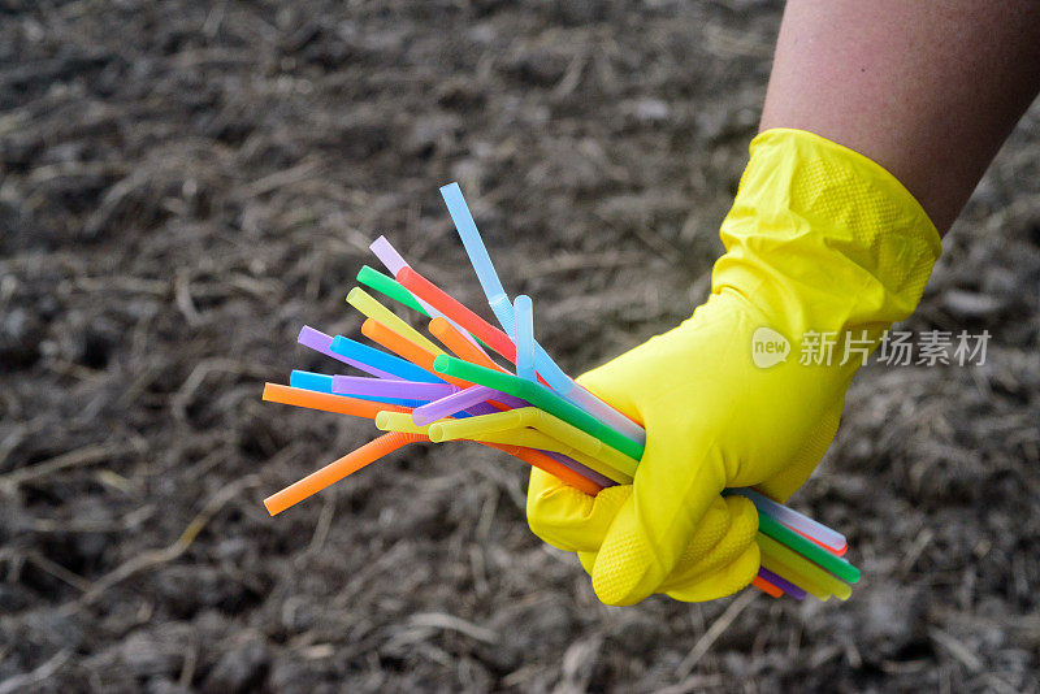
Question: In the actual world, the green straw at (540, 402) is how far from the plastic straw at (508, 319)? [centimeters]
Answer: Around 3.5 centimeters

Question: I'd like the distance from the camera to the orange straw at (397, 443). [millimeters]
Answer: Around 533 millimeters

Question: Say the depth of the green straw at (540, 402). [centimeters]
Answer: Around 52.7 centimeters

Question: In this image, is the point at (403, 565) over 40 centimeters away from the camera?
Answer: Yes

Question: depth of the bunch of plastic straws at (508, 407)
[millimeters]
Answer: Around 540 millimeters

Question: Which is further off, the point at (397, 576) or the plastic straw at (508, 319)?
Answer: The point at (397, 576)

